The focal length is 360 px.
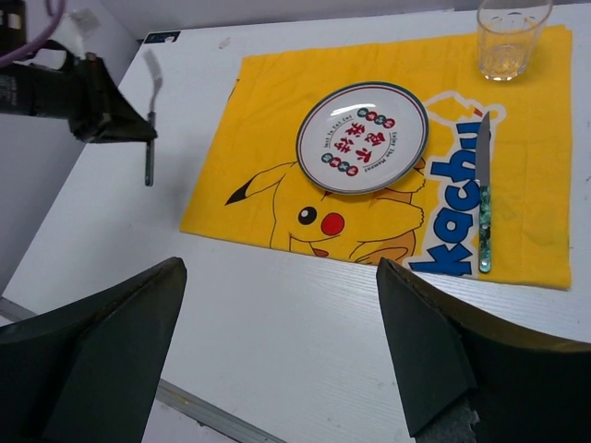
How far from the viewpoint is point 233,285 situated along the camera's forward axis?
54.4 centimetres

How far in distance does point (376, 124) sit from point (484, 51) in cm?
17.1

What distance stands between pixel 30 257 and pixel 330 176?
64.9 cm

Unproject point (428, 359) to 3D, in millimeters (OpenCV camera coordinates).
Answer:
(35, 35, 95)

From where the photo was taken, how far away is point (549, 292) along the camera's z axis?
0.398m

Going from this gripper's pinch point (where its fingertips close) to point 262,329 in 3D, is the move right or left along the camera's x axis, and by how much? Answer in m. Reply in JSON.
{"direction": "left", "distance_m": 0.039}

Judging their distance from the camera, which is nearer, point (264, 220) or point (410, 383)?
point (410, 383)

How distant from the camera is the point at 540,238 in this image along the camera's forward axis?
0.420 metres

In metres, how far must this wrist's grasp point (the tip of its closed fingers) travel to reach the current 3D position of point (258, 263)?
0.398

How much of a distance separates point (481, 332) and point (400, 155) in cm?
47.4

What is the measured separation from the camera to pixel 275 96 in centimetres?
65.9

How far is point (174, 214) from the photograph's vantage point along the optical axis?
64.0 centimetres

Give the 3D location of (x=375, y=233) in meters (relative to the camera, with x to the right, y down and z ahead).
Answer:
(0.108, 0.010, 0.494)

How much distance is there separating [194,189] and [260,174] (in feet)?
0.429

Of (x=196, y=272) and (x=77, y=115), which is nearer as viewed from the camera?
(x=77, y=115)

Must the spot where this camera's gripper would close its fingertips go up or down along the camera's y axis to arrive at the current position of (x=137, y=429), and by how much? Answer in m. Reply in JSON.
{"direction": "down", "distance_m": 0.044}

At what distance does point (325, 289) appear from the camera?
0.491 meters

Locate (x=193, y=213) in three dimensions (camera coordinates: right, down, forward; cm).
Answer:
(-17.6, -2.3, 62.3)

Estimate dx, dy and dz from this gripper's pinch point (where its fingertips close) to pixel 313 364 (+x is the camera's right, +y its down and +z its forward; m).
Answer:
(0.029, 0.158, 0.310)

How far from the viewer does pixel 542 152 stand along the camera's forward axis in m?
0.456

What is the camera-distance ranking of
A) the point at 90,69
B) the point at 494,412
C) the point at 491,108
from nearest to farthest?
the point at 494,412 → the point at 90,69 → the point at 491,108

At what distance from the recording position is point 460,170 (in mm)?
485

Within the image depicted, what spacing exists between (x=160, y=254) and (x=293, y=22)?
1.718ft

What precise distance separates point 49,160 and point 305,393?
76.1 centimetres

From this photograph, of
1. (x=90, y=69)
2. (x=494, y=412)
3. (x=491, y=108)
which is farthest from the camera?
(x=491, y=108)

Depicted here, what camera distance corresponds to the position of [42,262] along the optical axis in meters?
0.720

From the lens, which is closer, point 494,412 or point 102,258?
point 494,412
